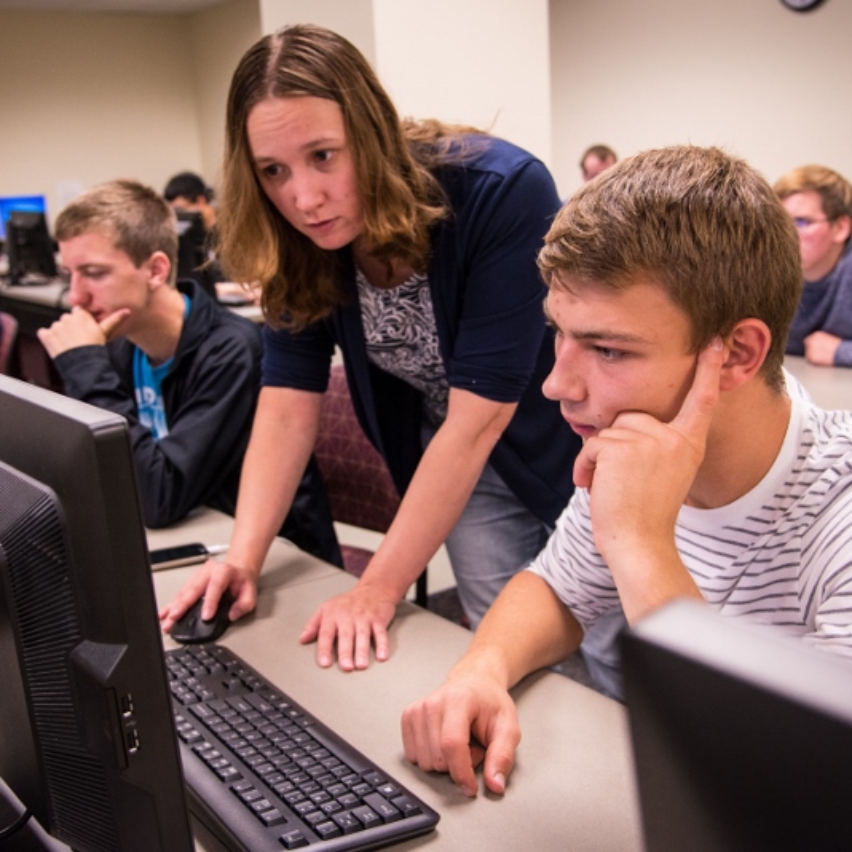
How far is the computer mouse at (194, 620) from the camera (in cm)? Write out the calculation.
Opposite edges: (228, 592), (180, 643)
Physical size ≈ 8.7 cm
Size in the image = sqrt((228 - 180)^2 + (643 - 592)^2) = 70 px
Focal length ≈ 1040 px
Depth = focal length * physical size / size in the image = 1040 * 8.7 / 70 = 129.3 cm
